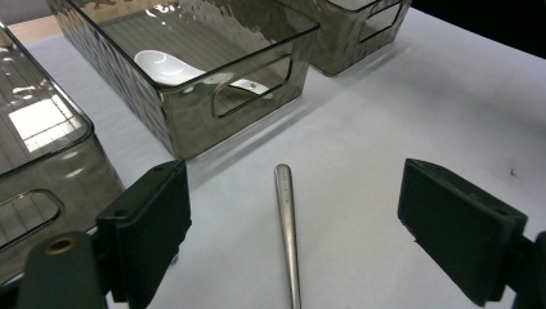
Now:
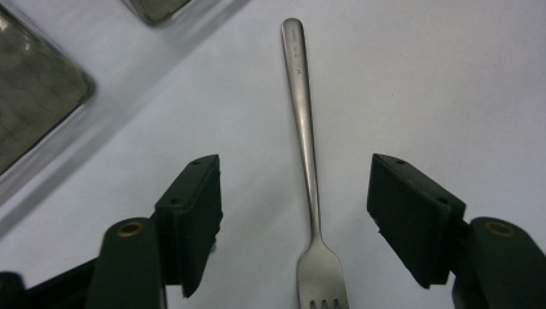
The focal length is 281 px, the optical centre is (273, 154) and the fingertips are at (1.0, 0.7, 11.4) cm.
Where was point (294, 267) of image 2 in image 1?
out of view
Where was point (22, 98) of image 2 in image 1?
[86, 200]
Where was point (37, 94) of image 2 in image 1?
[96, 199]
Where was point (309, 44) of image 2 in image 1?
[295, 181]
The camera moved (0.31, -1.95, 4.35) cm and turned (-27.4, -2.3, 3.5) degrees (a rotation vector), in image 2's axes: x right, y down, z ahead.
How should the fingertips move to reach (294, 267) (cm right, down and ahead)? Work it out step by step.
In image 1: out of view, so can't triangulate
Depth ≈ 14.3 cm
Right of the camera = (x - centre x) * depth / focal length = (294 - 273) * 14.3 / 281 = 1.1 cm
Down from the camera = (y - centre y) * depth / focal length = (267 - 154) * 14.3 / 281 = 5.8 cm
Offset = (right, down, depth) - fingertips = (1.1, 5.8, 14.3) - (1.0, 0.7, 11.4) = (0.1, 5.1, 2.9) cm
Is that point where the fingertips would close? no
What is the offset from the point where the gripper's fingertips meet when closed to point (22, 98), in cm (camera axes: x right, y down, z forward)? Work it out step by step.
In image 1: (86, 200)
Lens distortion: small
Corrected for the turn = (86, 200) rotated by (27.4, 2.3, -3.5) degrees = (96, 74)
Disparity in x = 96 - 22 = 74 px
Pixels from centre = 96 - 273 = -177 px
Depth = (focal length * move right - pixels from centre * move ahead) / disparity = (281 * 0.31 - (-177) * 4.35) / 74 = (87.11 - (-769.95)) / 74 = 857.06 / 74 = 11.6 cm
Right of the camera ≈ -10.5 cm
Down from the camera ≈ -2.4 cm
Offset = (right, down, depth) - fingertips = (-10.5, -2.4, 11.6) - (1.0, 0.7, 11.4) = (-11.5, -3.1, 0.2) cm
Is that point where the fingertips would close? no
